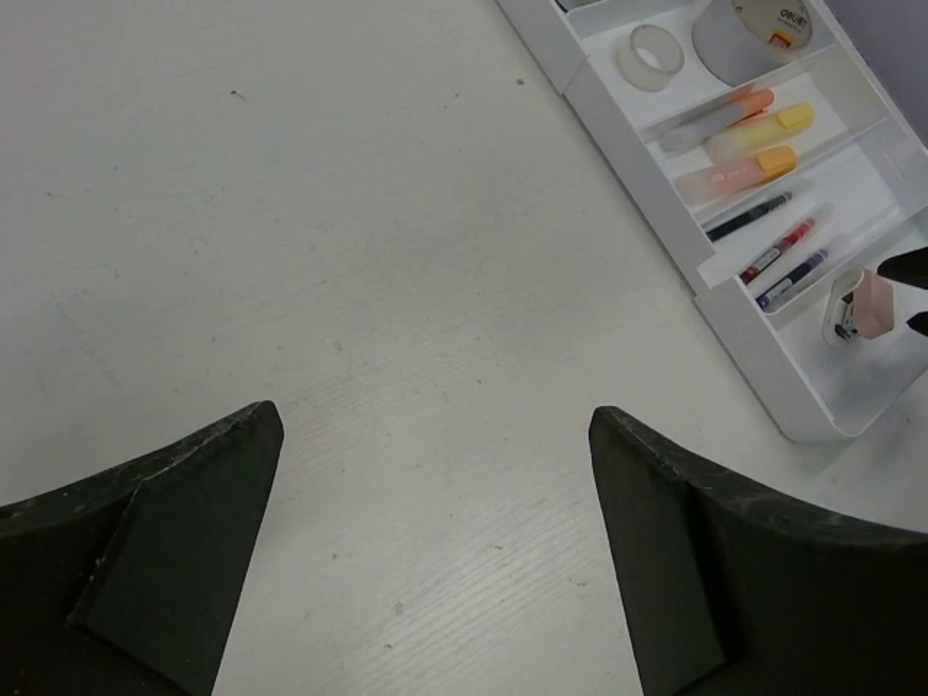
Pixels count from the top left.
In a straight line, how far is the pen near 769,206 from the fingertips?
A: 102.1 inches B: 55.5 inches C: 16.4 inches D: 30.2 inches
C: 16.4 inches
